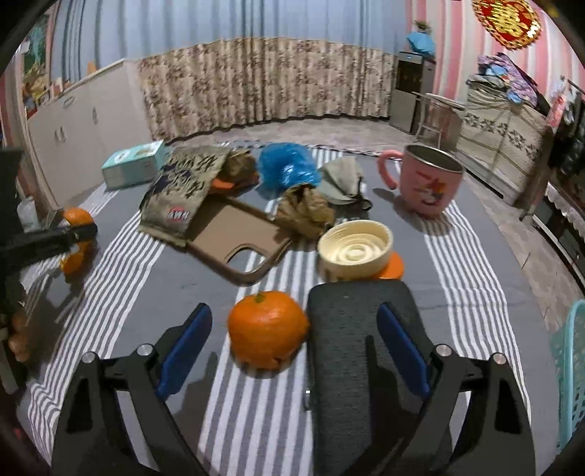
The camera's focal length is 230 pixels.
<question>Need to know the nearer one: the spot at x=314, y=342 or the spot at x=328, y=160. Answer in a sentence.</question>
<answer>Of the spot at x=314, y=342 and the spot at x=328, y=160, the lower depth value goes to the spot at x=314, y=342.</answer>
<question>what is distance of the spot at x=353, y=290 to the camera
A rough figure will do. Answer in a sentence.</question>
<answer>In camera coordinates, the spot at x=353, y=290 has a depth of 15 centimetres.</answer>
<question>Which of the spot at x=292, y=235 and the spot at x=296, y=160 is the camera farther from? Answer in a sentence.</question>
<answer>Between the spot at x=296, y=160 and the spot at x=292, y=235, the one that lies farther from the camera is the spot at x=296, y=160.</answer>
